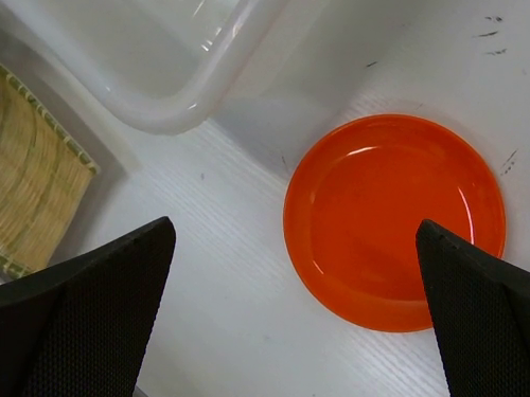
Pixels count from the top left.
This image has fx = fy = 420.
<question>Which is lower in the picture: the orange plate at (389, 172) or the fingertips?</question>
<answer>the fingertips</answer>
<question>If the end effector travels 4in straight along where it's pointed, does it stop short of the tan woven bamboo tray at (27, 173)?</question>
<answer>yes</answer>
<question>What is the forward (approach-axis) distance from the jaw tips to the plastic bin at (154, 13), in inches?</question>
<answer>9.6</answer>
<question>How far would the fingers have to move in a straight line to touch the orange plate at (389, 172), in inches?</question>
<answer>6.3</answer>
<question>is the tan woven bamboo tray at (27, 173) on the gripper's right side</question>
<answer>no</answer>
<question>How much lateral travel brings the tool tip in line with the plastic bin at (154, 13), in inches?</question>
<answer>left 5.0</answer>
